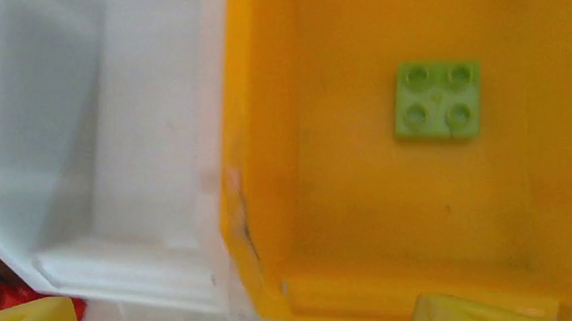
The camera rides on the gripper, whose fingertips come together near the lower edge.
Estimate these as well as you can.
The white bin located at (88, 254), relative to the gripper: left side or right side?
Left!
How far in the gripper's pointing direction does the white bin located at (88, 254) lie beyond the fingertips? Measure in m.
0.095m in the pointing direction.
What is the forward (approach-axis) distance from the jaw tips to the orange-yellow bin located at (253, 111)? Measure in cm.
About 6.9cm.
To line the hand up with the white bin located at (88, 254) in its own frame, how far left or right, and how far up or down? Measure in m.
Move the gripper 0.072m to the left and 0.060m down.
